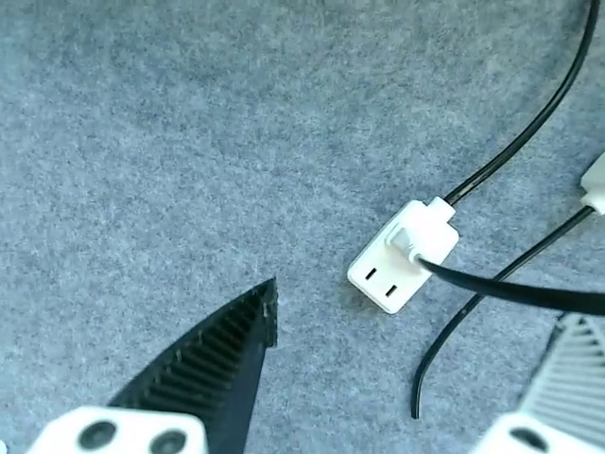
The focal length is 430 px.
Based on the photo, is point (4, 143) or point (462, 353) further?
point (4, 143)

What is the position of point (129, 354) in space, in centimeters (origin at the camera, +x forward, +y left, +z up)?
(24.2, 9.7, -7.2)

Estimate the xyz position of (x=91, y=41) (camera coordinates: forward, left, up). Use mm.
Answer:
(238, 117, 103)

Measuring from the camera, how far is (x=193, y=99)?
0.227 metres

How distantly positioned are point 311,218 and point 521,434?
0.156 meters

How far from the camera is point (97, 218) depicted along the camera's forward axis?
0.242 metres

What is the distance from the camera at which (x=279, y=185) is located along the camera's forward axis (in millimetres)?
221

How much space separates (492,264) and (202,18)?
0.629ft

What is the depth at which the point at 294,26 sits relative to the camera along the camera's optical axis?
0.215m

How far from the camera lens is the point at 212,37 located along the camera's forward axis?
224 mm

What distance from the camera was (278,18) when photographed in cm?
21.6

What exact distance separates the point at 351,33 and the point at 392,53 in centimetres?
2.3

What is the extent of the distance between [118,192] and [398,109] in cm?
15.7

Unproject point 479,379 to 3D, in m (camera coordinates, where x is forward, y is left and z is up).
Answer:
(0.206, -0.085, -0.073)

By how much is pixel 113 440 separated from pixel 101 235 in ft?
0.632

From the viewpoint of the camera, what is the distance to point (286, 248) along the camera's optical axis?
22.1 centimetres

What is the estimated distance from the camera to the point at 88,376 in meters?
0.248

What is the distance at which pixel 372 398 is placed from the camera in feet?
0.710

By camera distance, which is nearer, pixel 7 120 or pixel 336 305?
pixel 336 305

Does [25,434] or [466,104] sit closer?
[466,104]

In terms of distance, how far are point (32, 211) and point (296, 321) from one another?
0.167 meters
